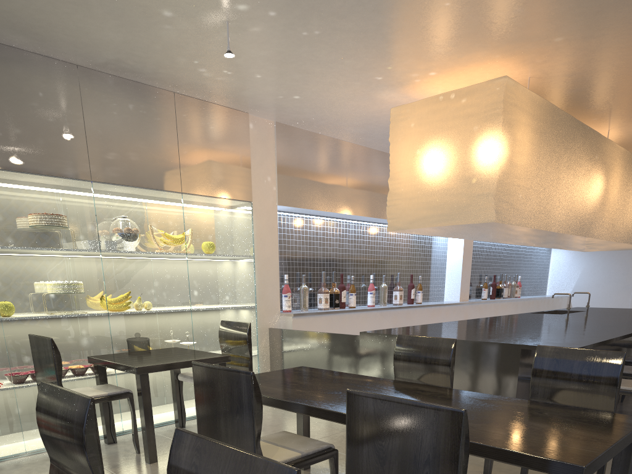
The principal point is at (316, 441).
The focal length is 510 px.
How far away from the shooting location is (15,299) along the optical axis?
1.62 m

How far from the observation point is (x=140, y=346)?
1.95 metres

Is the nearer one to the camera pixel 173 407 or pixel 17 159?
pixel 17 159

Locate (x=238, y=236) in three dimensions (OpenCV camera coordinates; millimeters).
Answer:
(-331, -874, 2170)

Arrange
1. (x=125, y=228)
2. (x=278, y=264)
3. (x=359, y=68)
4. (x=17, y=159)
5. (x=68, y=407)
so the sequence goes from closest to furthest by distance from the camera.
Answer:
(x=68, y=407) < (x=17, y=159) < (x=359, y=68) < (x=125, y=228) < (x=278, y=264)

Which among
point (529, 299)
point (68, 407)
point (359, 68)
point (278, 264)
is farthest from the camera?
point (529, 299)

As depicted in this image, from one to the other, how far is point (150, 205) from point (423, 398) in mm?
1378

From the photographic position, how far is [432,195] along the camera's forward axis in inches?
71.1

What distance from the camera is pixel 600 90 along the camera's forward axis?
6.12 feet

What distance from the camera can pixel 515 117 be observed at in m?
1.65

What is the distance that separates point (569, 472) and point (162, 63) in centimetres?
175

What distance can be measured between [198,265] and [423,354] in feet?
3.62

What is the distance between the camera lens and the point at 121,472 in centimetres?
159

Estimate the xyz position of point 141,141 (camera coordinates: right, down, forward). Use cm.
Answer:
(-62, -106, 180)

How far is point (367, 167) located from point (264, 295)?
3.16 feet

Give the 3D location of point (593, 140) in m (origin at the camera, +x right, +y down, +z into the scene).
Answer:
(1.17, -1.27, 2.15)

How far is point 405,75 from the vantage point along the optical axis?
1715mm

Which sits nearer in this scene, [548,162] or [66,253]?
[66,253]

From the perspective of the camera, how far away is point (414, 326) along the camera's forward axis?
2.24 metres

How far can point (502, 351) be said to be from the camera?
1642 mm

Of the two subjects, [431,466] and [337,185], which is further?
[337,185]

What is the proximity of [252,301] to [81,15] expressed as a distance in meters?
1.13

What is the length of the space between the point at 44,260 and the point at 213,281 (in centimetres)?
66
